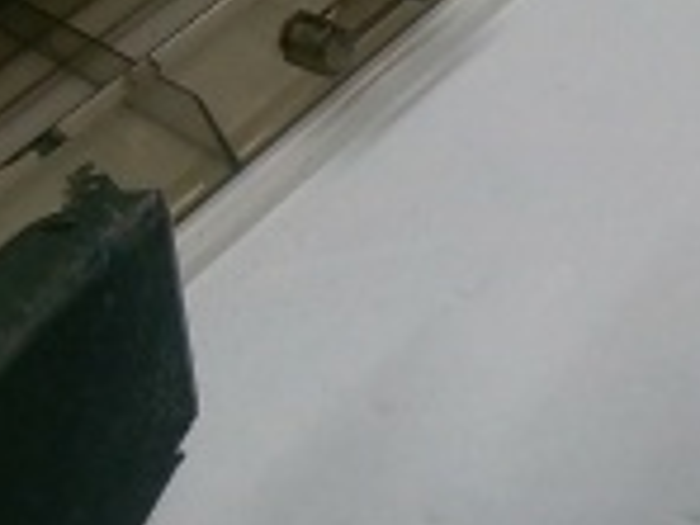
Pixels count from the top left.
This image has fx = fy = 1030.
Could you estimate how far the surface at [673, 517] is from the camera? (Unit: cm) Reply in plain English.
Roughly 12.7 cm.
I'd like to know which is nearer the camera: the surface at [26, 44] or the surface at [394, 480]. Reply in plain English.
The surface at [394, 480] is nearer.
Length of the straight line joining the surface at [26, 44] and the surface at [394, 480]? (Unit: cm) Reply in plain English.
About 16.2 cm apart.
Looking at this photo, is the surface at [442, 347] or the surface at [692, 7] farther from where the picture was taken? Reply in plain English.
The surface at [692, 7], it's more distant.
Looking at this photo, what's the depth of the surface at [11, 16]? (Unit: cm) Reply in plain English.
26.8 cm, roughly.
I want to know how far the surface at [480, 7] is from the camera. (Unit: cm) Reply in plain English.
Around 21.7 cm.
